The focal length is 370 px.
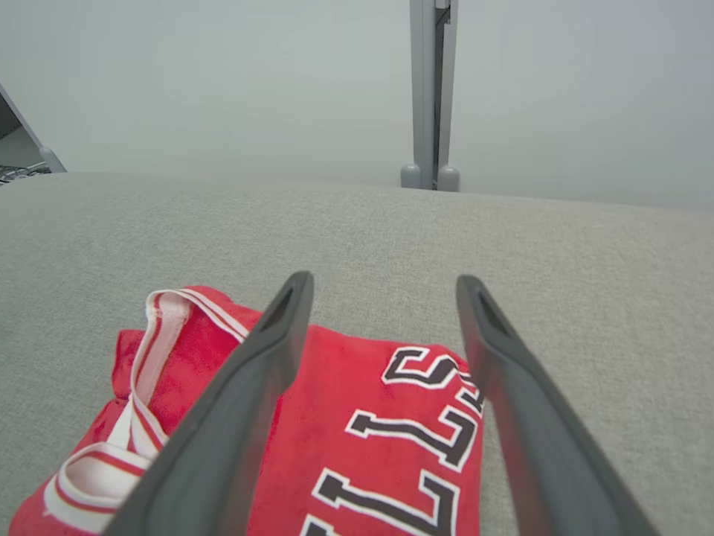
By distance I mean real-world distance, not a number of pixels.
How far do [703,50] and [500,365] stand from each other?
0.602 metres

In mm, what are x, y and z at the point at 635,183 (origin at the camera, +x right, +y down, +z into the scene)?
(451, -138, 545)

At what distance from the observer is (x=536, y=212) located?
1.120 ft

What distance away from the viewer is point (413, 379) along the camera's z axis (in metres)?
0.186

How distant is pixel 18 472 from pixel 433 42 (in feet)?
2.086

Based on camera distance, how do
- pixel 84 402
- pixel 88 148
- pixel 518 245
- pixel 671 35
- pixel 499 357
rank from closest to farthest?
pixel 499 357
pixel 84 402
pixel 518 245
pixel 671 35
pixel 88 148

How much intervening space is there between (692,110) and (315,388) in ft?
2.029

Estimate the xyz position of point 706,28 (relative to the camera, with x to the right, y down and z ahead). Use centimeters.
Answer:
(42.9, -29.6, 38.8)

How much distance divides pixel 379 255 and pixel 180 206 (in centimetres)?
24.7

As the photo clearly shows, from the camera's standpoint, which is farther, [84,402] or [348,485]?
[84,402]

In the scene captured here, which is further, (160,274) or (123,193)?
(123,193)

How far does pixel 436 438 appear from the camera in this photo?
0.548 feet

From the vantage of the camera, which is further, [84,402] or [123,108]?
[123,108]

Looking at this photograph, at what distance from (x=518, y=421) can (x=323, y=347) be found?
0.508 feet

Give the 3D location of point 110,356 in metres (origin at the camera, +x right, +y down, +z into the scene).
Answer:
(-0.172, 0.062, 0.265)

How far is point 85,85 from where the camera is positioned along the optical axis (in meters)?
0.796

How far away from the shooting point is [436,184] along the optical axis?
691 mm

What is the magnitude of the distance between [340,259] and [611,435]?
0.219 meters

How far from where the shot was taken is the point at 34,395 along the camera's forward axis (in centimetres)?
25.2

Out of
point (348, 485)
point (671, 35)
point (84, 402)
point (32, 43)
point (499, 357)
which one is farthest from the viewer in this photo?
point (32, 43)

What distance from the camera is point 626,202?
1.861 ft

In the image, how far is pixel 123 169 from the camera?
94.0cm

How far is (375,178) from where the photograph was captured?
706 mm
